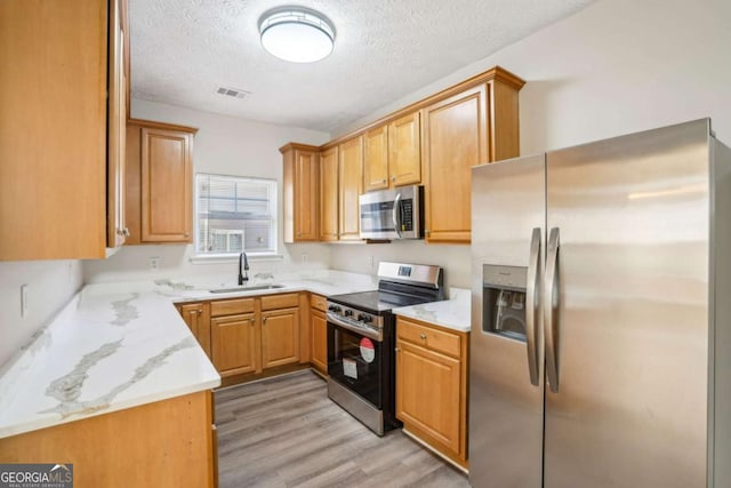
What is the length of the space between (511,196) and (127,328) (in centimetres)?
227

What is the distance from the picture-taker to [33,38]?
103 cm

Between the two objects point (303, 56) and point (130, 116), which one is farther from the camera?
point (130, 116)

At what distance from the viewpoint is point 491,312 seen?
1912 millimetres

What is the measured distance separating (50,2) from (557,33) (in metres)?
2.54

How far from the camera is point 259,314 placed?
11.5 feet

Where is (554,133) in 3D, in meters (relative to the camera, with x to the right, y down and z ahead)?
(1.21, -0.71, 2.27)

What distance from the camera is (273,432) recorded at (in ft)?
8.59

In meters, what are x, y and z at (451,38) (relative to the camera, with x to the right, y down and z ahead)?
(0.58, -1.39, 2.40)

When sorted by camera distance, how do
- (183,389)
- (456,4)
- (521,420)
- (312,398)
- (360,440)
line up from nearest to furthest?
1. (183,389)
2. (521,420)
3. (456,4)
4. (360,440)
5. (312,398)

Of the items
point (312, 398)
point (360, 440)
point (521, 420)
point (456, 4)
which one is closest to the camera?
point (521, 420)

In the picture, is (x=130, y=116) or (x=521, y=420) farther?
(x=130, y=116)

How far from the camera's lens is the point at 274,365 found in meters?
3.58

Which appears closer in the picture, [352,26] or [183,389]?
[183,389]

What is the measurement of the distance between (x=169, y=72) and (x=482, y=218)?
8.96 ft

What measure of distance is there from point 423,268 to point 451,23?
1.79m

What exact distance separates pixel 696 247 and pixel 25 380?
2423mm

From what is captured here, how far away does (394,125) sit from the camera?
9.90ft

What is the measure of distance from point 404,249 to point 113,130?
261cm

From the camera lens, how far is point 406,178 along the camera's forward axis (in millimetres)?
2910

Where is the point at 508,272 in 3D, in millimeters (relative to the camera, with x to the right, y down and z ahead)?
(719, 143, 1781)

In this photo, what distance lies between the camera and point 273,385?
3.45 metres

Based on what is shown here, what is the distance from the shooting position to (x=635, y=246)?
133cm
